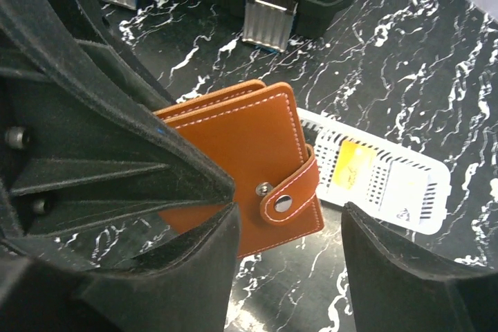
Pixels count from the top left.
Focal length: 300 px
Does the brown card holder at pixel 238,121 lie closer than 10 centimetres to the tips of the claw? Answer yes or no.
Yes.
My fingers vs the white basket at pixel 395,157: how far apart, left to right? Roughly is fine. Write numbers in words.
Right: sixteen centimetres.
